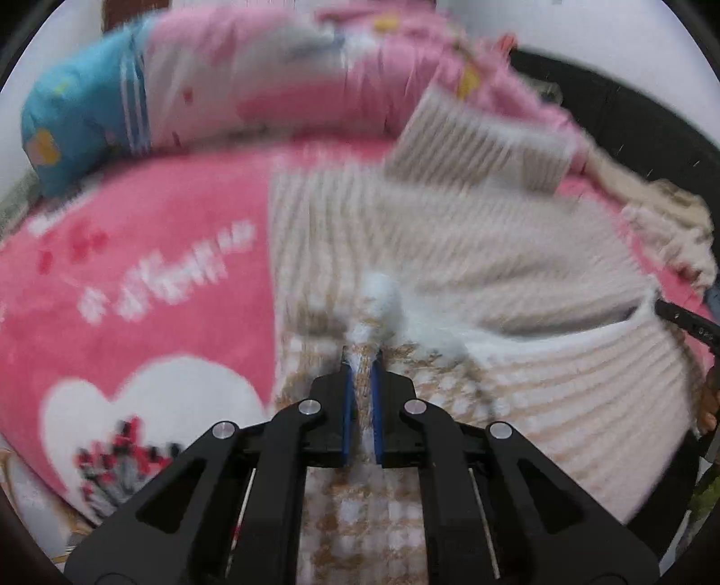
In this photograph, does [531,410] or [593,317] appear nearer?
[531,410]

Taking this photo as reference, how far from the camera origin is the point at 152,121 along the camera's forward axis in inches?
11.89

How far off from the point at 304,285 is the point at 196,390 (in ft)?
0.295

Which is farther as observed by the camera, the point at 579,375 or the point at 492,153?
the point at 492,153

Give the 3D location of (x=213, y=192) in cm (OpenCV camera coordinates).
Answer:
(-16.8, -10.8, 27.0)

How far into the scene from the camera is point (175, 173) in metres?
0.319

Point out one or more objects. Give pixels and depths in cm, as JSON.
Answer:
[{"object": "pink bed cover", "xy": [135, 270], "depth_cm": 18.5}]

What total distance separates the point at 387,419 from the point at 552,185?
0.355 meters

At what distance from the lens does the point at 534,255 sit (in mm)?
183

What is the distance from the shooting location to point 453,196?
0.228 metres

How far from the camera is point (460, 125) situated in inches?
9.79

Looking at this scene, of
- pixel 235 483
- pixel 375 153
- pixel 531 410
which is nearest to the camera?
pixel 235 483

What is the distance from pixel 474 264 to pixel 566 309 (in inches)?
3.18

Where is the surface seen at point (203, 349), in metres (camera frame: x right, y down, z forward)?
(-0.098, 0.039, 0.149)

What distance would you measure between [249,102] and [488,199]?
1.199 ft

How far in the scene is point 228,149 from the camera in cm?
38.0

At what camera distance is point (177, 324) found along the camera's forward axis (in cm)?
15.7

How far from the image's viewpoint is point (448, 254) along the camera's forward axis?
0.607 feet
